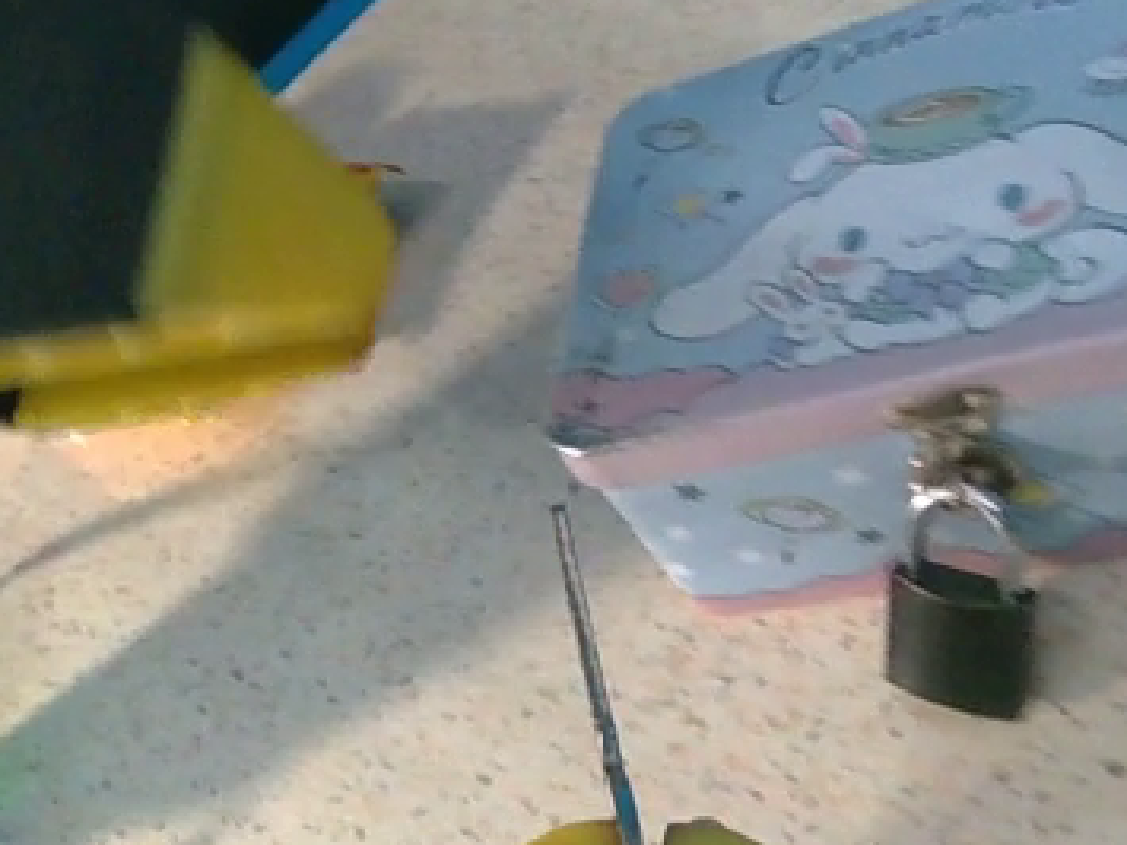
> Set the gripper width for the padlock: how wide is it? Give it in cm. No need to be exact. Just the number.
3
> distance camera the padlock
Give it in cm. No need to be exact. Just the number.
26
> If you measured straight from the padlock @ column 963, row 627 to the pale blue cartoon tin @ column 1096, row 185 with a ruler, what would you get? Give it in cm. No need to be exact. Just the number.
9
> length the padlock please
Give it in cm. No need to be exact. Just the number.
5
